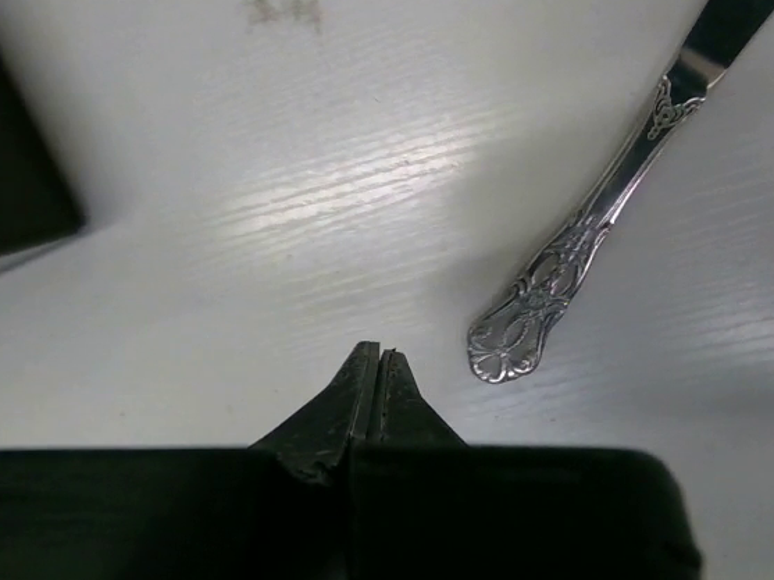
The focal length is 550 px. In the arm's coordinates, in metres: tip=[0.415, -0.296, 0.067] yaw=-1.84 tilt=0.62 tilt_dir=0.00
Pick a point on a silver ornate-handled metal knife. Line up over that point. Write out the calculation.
Silver ornate-handled metal knife: pixel (506, 341)
Going straight down, the gripper lands at: (412, 308)
Offset right in the image: about 0.033 m
Offset up in the image: about -0.010 m
Image right, in the arm's axes = (cos(yaw), sin(yaw)) = (cos(-1.84), sin(-1.84)) = (-0.266, -0.964)
Image up, in the arm's axes = (-sin(yaw), cos(yaw)) = (0.964, -0.266)
Move = offset right * image right + offset up * image up = 0.033 * (-0.266, -0.964) + (-0.010) * (0.964, -0.266) = (-0.018, -0.029) m
Target = tip + move = (0.415, -0.296) + (-0.018, -0.029) = (0.397, -0.325) m
Distance to move = sqrt((-0.018)^2 + (-0.029)^2) = 0.034 m
Already lined up (within 0.02 m)? 0.034 >= 0.02, so no
